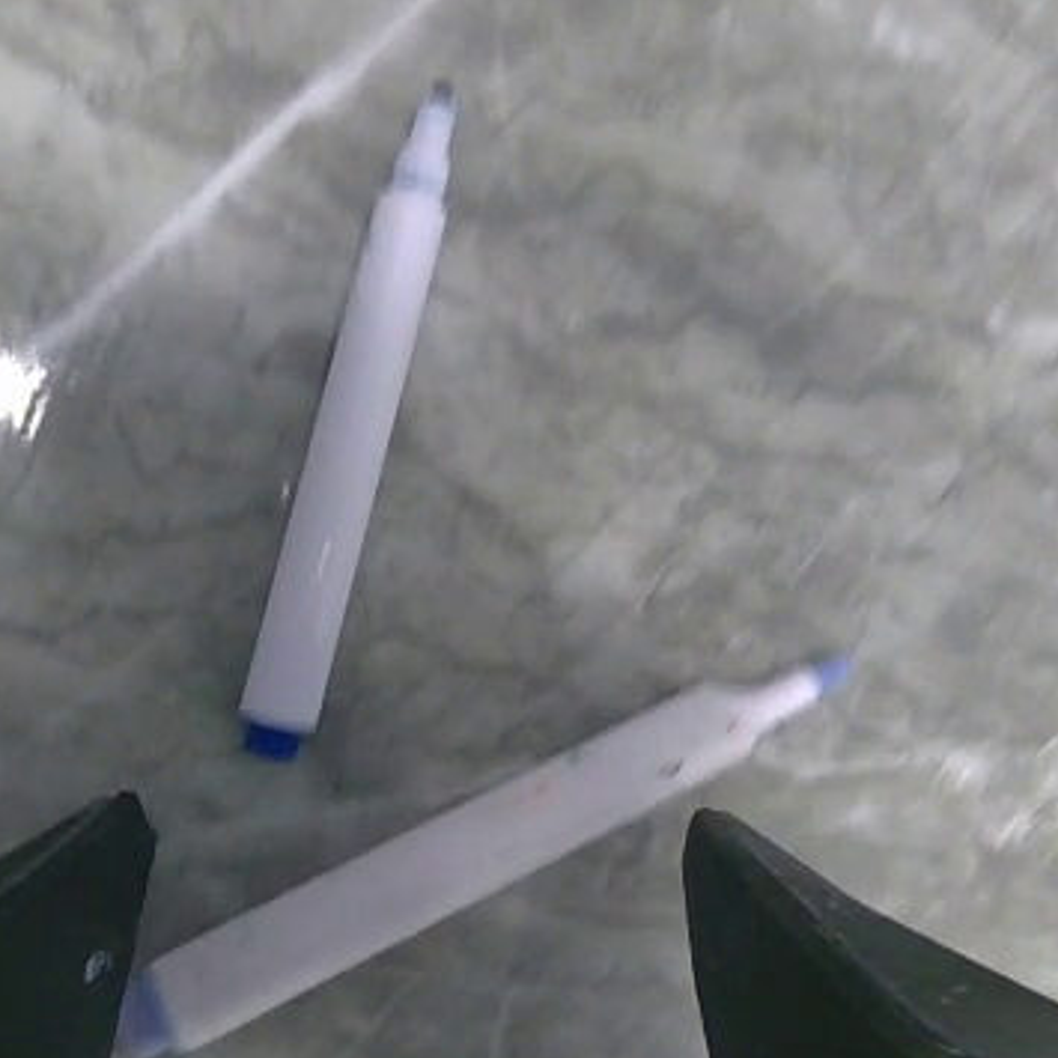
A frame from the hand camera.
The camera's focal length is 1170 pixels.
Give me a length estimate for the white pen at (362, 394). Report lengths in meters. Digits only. 0.087
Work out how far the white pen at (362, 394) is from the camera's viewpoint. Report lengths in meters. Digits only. 0.143
